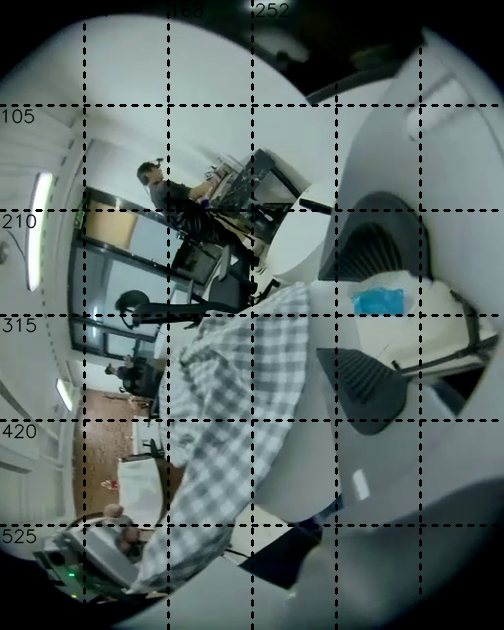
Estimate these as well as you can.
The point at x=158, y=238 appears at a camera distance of 6.9 feet.
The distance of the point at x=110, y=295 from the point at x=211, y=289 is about 8.0 feet.
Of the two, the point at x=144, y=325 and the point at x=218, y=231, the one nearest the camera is the point at x=218, y=231.
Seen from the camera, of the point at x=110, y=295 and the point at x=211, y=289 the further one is the point at x=110, y=295.
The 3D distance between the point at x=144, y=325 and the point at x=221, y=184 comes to 10.0 feet.
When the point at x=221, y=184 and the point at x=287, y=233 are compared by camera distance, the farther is the point at x=221, y=184.
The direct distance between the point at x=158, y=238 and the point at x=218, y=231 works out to 4.9 feet.
